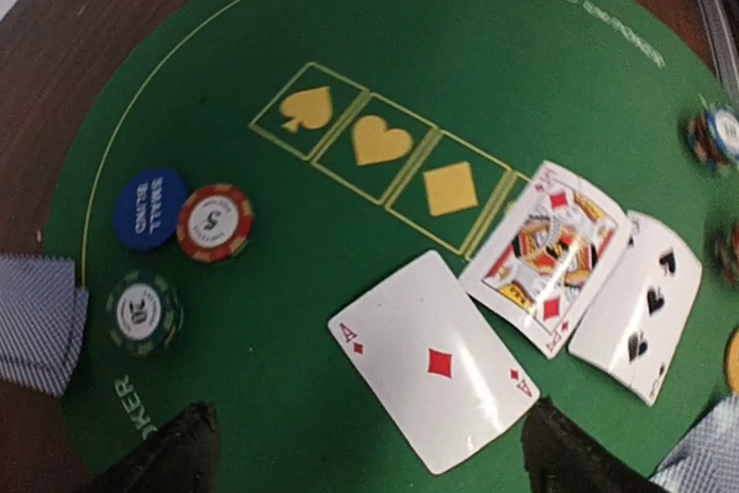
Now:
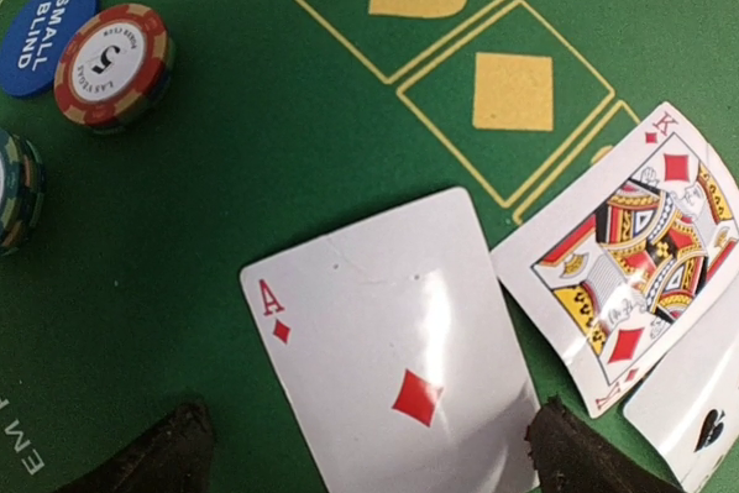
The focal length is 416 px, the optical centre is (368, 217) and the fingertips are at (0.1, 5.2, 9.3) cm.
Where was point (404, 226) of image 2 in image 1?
[408, 276]
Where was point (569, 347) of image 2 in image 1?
[520, 320]
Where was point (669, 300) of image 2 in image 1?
[573, 276]
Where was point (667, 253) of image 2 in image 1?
[562, 251]
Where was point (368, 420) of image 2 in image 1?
[416, 383]
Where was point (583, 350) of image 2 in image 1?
[529, 320]
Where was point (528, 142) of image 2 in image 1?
[464, 215]
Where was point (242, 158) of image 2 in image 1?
[310, 263]
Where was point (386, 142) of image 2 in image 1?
[386, 237]
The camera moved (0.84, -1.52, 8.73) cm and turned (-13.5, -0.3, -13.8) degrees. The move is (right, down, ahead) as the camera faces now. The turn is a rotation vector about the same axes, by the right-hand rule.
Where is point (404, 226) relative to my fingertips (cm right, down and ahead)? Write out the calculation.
In image 1: (408, 276)
Lens distortion: small
Without the rotation = (408, 276) rotated by (13.5, 0.3, 13.8) degrees = (406, 186)
Parallax in y = 186 − 226 = -40 px
Pixels from centre = 186 − 217 = -31 px
Depth = (focal length × move down − pixels from centre × move ahead) / parallax = (416 × (-1.52) − (-31) × 8.73) / (-40) = (-632.32 − (-270.63)) / (-40) = -361.69 / (-40) = 9.0 cm
Right of the camera = (x − centre x) × depth / focal length = (404 − 368) × 9.0 / 416 = 0.8 cm
Down from the camera = (y − centre y) × depth / focal length = (226 − 217) × 9.0 / 416 = 0.2 cm
From the fingertips = (right, down, depth) − fingertips = (0.8, 0.2, 9.0) − (0.1, 5.2, 9.3) = (0.7, -5.0, -0.3) cm
Would closing now pinch that exact spot? no
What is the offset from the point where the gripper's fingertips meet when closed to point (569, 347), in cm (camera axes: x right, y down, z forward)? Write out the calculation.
In image 1: (520, 320)
Lens distortion: large, but it has little effect on this depth
Without the rotation = (520, 320) rotated by (13.5, 0.3, 13.8) degrees = (500, 253)
Parallax in y = 253 − 347 = -94 px
Pixels from centre = 253 − 217 = 36 px
Depth = (focal length × move down − pixels from centre × move ahead) / parallax = (416 × (-1.52) − 36 × 8.73) / (-94) = (-632.32 − 314.28) / (-94) = -946.6 / (-94) = 10.1 cm
Right of the camera ≈ 5.5 cm
Down from the camera ≈ 3.5 cm
From the fingertips = (right, down, depth) − fingertips = (5.5, 3.5, 10.1) − (0.1, 5.2, 9.3) = (5.4, -1.7, 0.8) cm
Would closing now pinch that exact spot? no
